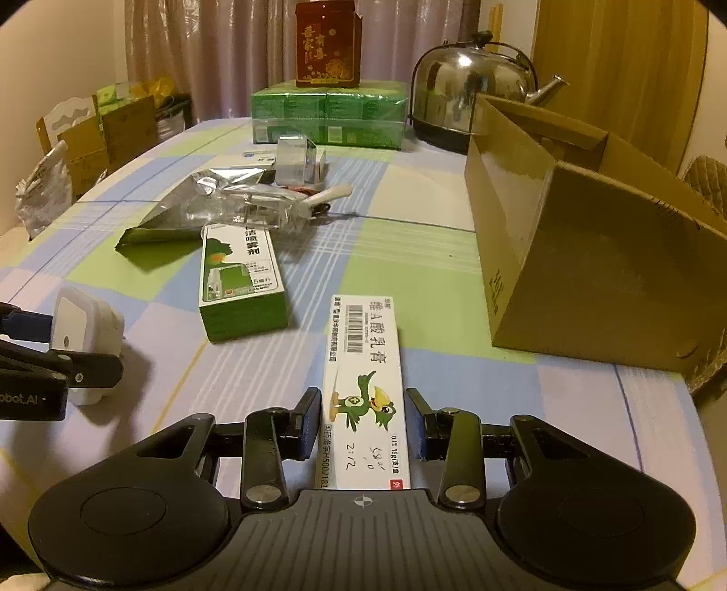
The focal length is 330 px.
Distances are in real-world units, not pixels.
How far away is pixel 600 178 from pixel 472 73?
482mm

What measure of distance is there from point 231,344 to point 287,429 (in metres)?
0.128

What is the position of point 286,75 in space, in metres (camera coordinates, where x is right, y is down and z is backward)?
(-0.333, -1.069, -1.224)

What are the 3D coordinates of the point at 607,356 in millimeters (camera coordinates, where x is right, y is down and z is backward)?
(181, 31, -202)

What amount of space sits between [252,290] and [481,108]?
0.328 metres

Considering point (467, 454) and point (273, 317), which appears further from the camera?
point (273, 317)

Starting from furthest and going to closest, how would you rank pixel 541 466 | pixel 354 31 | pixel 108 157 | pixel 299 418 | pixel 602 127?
1. pixel 108 157
2. pixel 602 127
3. pixel 354 31
4. pixel 299 418
5. pixel 541 466

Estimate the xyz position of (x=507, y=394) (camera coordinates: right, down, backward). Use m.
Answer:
(0.089, 0.048, -0.191)

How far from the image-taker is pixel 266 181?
32.4cm

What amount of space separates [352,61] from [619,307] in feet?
1.763

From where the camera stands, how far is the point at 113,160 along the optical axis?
89.0 centimetres

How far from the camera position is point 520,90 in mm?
448

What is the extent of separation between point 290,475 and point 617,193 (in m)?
0.211

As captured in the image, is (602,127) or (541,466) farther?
(602,127)

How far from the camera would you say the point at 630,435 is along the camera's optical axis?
162 millimetres

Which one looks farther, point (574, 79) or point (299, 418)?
point (574, 79)

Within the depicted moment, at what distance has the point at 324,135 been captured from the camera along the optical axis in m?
0.506

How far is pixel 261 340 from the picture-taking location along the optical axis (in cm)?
21.3

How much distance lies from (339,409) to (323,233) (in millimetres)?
216

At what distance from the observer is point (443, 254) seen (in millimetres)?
297

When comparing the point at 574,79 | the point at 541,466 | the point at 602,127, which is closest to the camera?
the point at 541,466

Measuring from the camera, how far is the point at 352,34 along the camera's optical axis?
419 millimetres

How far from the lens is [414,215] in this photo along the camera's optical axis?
1.146 feet
